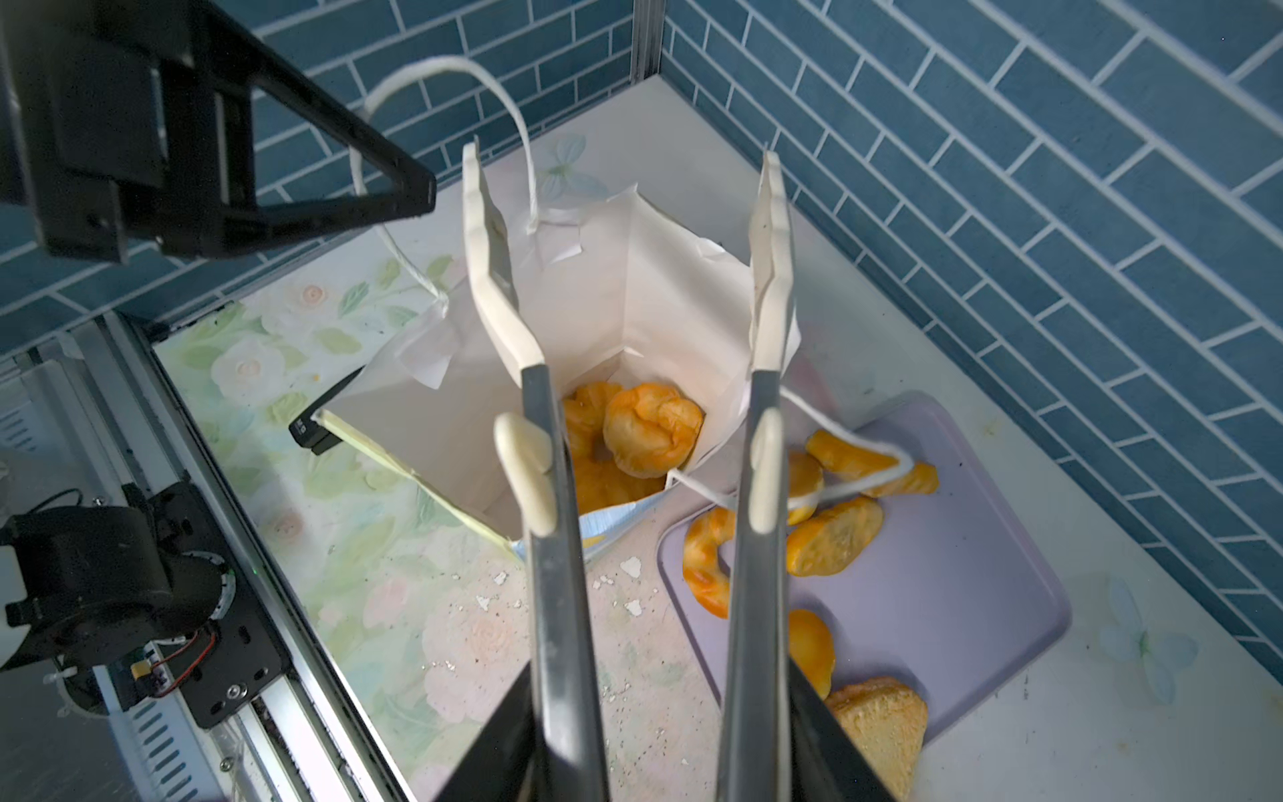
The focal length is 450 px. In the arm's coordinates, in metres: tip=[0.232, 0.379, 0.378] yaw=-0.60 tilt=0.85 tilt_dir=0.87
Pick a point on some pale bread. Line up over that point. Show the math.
Pale bread: pixel (879, 711)
Where the gripper would land: (606, 628)
Error right in the picture ≈ 0.237 m
Error up in the picture ≈ -0.062 m
Picture right, in the arm's axes = (cos(yaw), sin(yaw)) = (cos(-0.60), sin(-0.60)) = (0.825, -0.565)
Picture up, in the arm's axes = (-sin(yaw), cos(yaw)) = (0.565, 0.825)
Move = error right × picture right + error up × picture up = 0.237 × (0.825, -0.565) + (-0.062) × (0.565, 0.825) = (0.160, -0.185) m
New position = tip + move = (0.232, 0.379) + (0.160, -0.185) = (0.392, 0.194) m
Length of the move = √(0.160² + (-0.185)²) = 0.245 m
Lined up before moving (within 0.02 m)? 0.245 ≥ 0.02, so no
